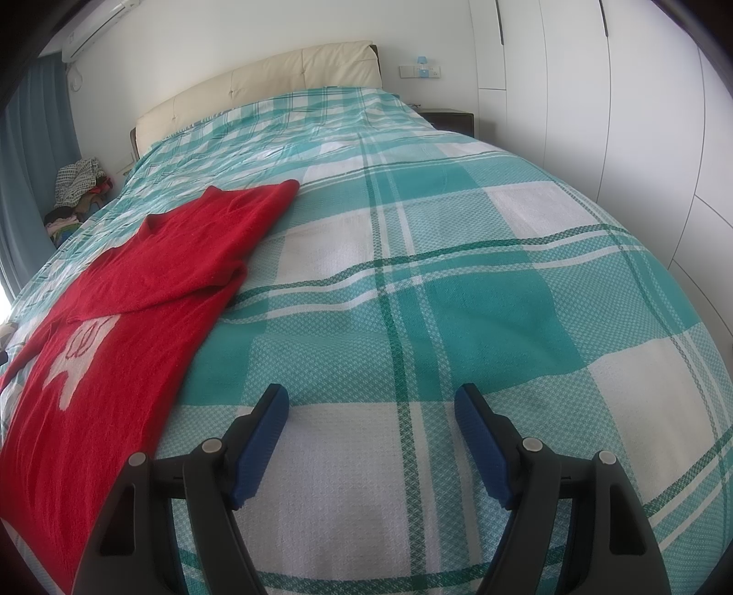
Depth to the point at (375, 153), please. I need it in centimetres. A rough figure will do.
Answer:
33cm
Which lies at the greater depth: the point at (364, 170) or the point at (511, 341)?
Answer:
The point at (364, 170)
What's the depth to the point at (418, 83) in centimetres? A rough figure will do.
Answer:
125cm
